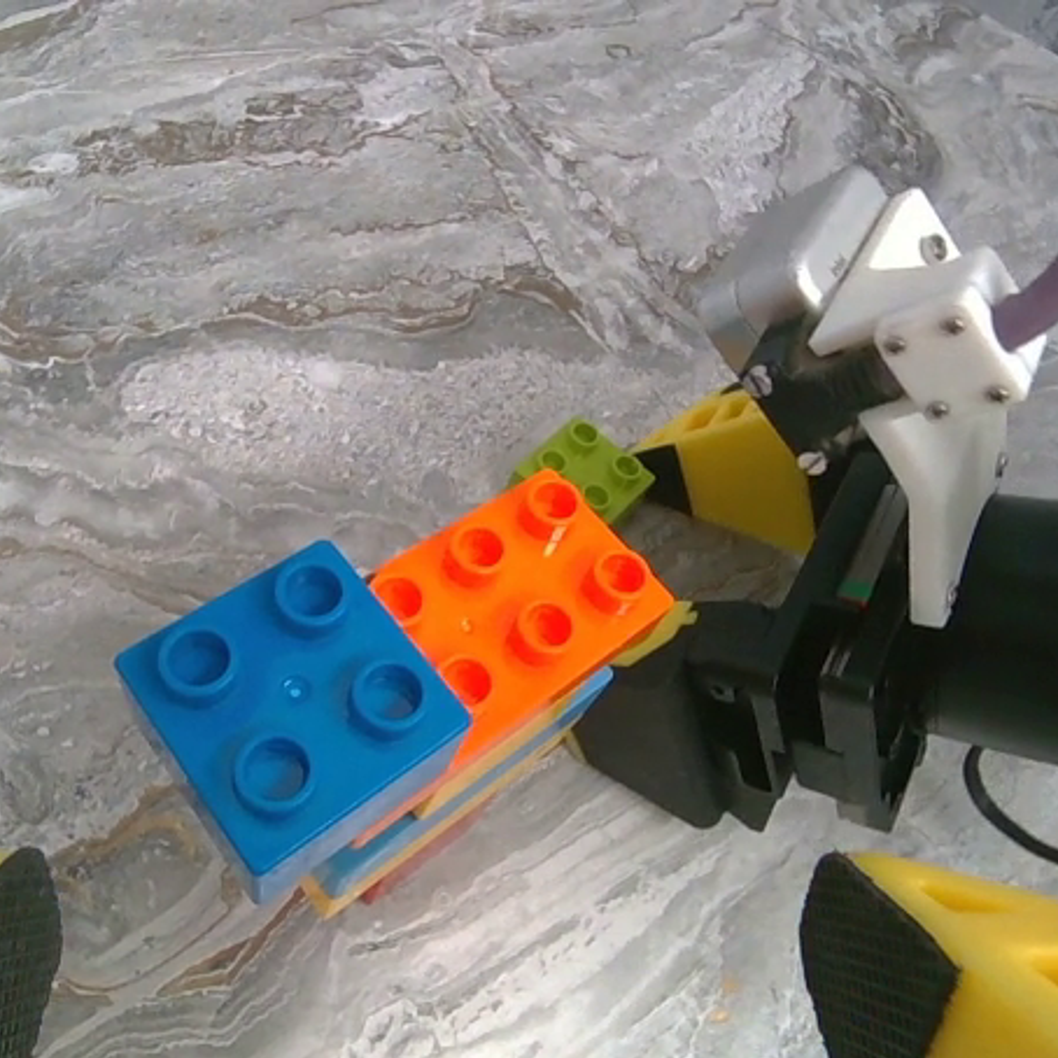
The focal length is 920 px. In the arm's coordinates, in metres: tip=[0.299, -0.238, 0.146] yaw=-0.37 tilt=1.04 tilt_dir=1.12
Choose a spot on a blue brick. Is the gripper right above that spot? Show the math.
Blue brick: pixel (292, 711)
Going straight down, the gripper lands at: (341, 1041)
Gap right in the image ≈ -0.015 m
Gap up in the image ≈ 0.023 m
Image right, in the arm's axes = (cos(yaw), sin(yaw)) = (cos(-0.37), sin(-0.37)) = (0.932, -0.362)
Image up, in the arm's axes = (-sin(yaw), cos(yaw)) = (0.362, 0.932)
Move = gap right * image right + gap up * image up = -0.015 * (0.932, -0.362) + 0.023 * (0.362, 0.932) = (-0.006, 0.027) m
Goal = tip + move = (0.299, -0.238) + (-0.006, 0.027) = (0.293, -0.211) m
Distance to move = sqrt((-0.006)^2 + 0.027^2) = 0.028 m
Lined up (within 0.02 m)? 0.028 >= 0.02, so no
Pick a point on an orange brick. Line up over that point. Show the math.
Orange brick: pixel (525, 602)
Going straight down, the gripper lands at: (341, 1041)
Gap right in the image ≈ 0.019 m
Gap up in the image ≈ 0.051 m
Image right, in the arm's axes = (cos(yaw), sin(yaw)) = (cos(-0.37), sin(-0.37)) = (0.932, -0.362)
Image up, in the arm's axes = (-sin(yaw), cos(yaw)) = (0.362, 0.932)
Move = gap right * image right + gap up * image up = 0.019 * (0.932, -0.362) + 0.051 * (0.362, 0.932) = (0.036, 0.041) m
Goal = tip + move = (0.299, -0.238) + (0.036, 0.041) = (0.335, -0.197) m
Distance to move = sqrt(0.036^2 + 0.041^2) = 0.055 m
Lined up to begin with (within 0.02 m)? 0.055 >= 0.02, so no
